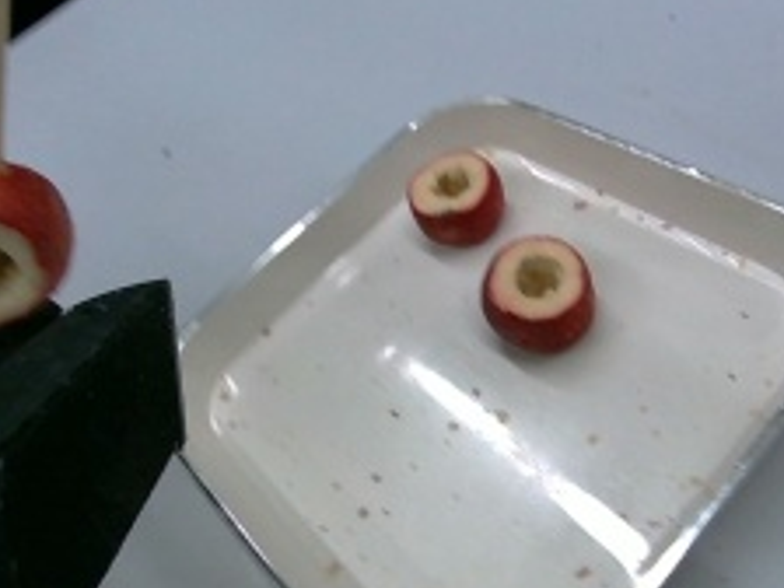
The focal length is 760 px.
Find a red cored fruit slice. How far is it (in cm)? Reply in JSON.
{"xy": [537, 278], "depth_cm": 20.7}
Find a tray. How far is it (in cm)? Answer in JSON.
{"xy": [470, 491], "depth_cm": 19.0}
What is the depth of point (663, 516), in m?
0.171
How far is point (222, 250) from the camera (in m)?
0.283
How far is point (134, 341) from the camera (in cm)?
8.3
